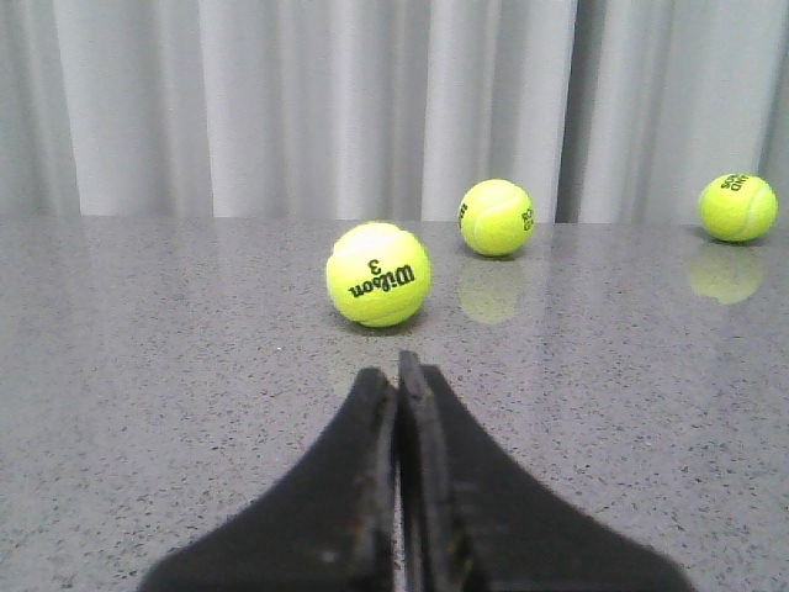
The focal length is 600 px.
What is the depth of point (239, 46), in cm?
61.8
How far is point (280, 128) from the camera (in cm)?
66.2
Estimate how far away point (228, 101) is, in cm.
63.1
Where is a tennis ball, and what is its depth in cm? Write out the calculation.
Location: (379, 275)
Endpoints: (378, 222), (378, 327)
Apparent size = 327 - 222 = 105 px
Physical size ~ 6.7 cm
Depth = focal length * physical size / apparent size = 600 * 6.7 / 105 = 38.3 cm
